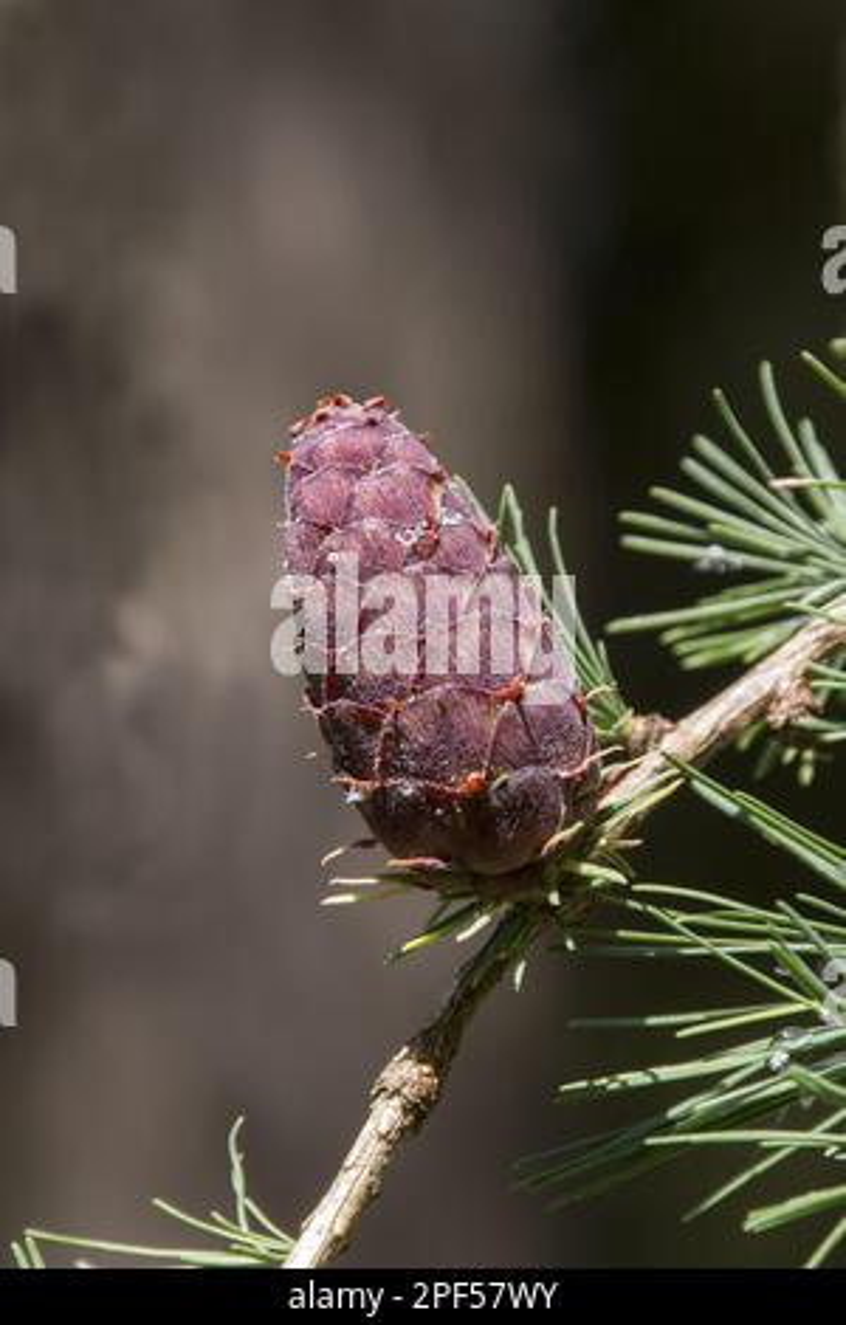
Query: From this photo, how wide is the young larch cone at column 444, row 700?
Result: 1.5 cm
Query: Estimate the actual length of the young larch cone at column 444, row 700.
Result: 3.1 cm
